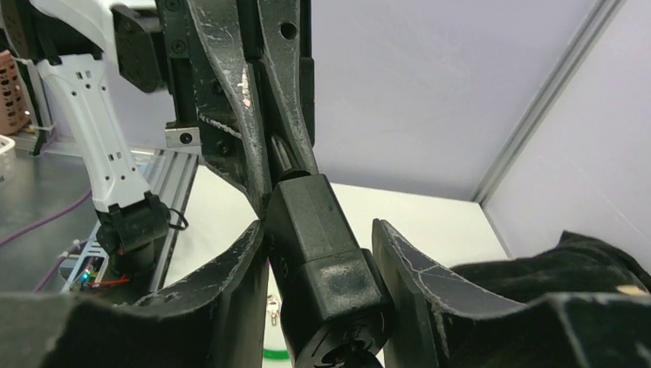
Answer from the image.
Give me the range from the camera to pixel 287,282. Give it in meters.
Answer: 0.104 meters
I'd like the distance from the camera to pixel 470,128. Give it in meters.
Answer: 0.862 meters
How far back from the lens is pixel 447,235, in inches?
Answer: 33.1 inches
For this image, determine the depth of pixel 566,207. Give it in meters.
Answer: 0.739 meters
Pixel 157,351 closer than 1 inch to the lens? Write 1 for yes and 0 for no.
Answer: 0
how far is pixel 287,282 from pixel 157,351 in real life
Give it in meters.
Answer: 0.054 meters
